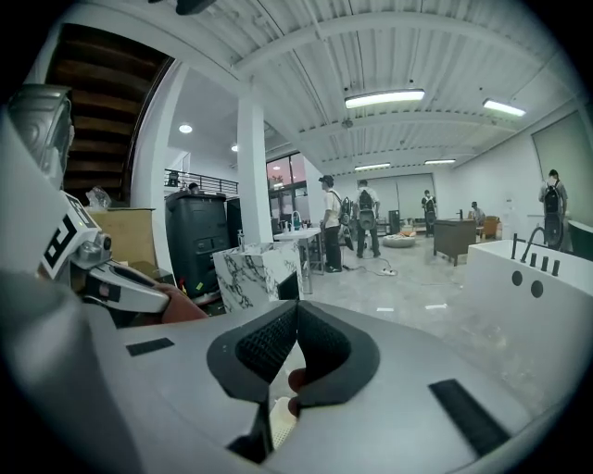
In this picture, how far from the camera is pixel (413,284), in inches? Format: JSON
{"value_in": 59.9}
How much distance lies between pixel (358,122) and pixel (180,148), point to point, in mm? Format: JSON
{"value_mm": 6494}
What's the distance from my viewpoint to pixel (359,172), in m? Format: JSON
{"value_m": 5.240}
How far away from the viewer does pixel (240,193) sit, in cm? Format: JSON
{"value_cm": 145.4}
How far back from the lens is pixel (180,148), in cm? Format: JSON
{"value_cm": 425.6}
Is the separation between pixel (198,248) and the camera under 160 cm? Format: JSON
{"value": true}
